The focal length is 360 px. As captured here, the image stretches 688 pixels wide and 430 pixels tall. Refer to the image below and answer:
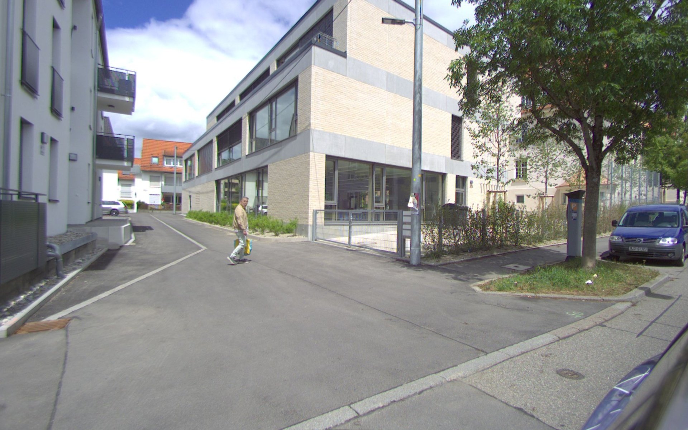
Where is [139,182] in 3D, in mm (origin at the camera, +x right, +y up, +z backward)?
(-30535, 4137, -54455)

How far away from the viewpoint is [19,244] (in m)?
4.77

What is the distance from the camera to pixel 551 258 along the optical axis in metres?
10.4

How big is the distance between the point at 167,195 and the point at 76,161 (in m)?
44.8

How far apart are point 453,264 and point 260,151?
14175 mm

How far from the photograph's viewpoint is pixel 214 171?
29672 mm

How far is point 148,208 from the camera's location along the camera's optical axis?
50.2m

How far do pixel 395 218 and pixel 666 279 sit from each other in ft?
20.1

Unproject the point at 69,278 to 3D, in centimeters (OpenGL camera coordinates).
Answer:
(-502, -121, -662)

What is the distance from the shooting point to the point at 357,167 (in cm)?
1864

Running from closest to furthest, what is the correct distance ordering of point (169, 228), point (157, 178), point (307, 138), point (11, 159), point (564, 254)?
point (11, 159)
point (564, 254)
point (307, 138)
point (169, 228)
point (157, 178)

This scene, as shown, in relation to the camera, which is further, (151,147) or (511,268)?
(151,147)

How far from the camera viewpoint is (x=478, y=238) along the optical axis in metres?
10.8

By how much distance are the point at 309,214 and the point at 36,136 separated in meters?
9.05

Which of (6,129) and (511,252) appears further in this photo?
(511,252)

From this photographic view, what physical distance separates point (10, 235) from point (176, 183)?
55397mm

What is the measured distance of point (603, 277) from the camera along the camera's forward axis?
7.16 m

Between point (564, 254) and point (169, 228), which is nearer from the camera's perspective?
point (564, 254)

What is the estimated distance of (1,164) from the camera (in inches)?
247

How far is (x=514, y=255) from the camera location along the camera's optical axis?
1055cm

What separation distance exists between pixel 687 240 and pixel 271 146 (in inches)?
651

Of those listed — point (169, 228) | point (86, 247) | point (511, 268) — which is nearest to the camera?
point (511, 268)

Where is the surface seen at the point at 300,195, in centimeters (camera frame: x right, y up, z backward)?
(-172, 63, -1562)
